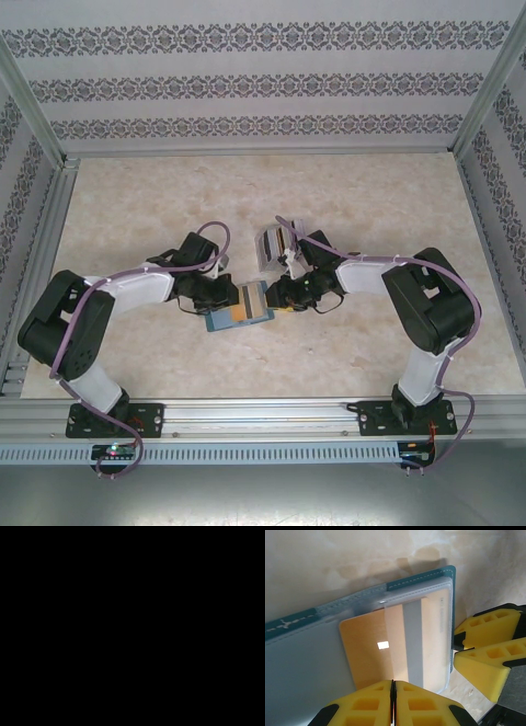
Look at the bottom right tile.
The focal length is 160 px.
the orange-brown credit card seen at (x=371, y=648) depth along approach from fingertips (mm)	7
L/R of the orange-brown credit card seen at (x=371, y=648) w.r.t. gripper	left
